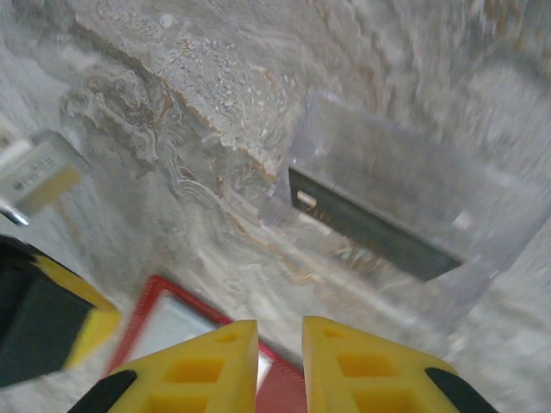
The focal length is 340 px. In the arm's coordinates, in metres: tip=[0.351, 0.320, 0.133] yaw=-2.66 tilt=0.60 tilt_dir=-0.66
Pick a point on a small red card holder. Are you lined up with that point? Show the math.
Small red card holder: pixel (281, 393)
Going straight down, the gripper lands at: (330, 282)
Offset right in the picture ≈ -0.032 m
Offset up in the picture ≈ -0.067 m
Picture right, in the arm's axes = (cos(yaw), sin(yaw)) = (cos(-2.66), sin(-2.66)) = (-0.886, -0.463)
Picture up, in the arm's axes = (-sin(yaw), cos(yaw)) = (0.463, -0.886)
Move = offset right × picture right + offset up × picture up = -0.032 × (-0.886, -0.463) + (-0.067) × (0.463, -0.886) = (-0.003, 0.074) m
Goal = tip + move = (0.351, 0.320) + (-0.003, 0.074) = (0.348, 0.394) m
Length of the move = √((-0.003)² + 0.074²) = 0.074 m
Lined up (within 0.02 m)? 0.074 ≥ 0.02, so no
